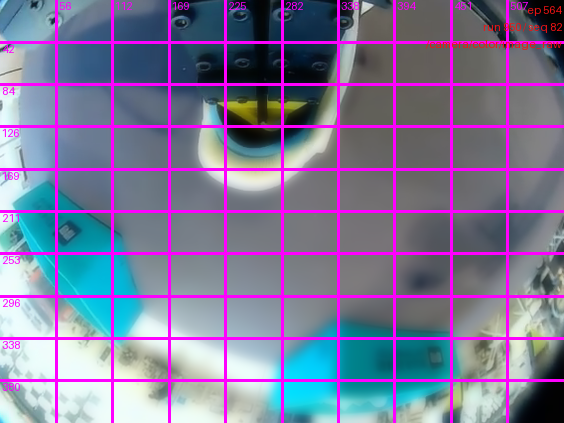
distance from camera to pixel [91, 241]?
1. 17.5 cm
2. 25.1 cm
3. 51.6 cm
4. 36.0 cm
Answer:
2.
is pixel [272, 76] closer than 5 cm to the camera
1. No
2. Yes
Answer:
1.
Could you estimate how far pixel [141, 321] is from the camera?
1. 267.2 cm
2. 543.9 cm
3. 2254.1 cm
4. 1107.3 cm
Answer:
1.
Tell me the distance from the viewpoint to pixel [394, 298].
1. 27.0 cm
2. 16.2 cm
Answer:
1.
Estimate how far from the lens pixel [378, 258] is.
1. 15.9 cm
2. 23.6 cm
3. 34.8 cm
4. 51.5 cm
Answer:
2.
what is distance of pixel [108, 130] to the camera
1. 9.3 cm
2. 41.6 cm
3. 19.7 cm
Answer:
3.
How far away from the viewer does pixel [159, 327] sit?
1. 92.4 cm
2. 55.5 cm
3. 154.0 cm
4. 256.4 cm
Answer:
4.
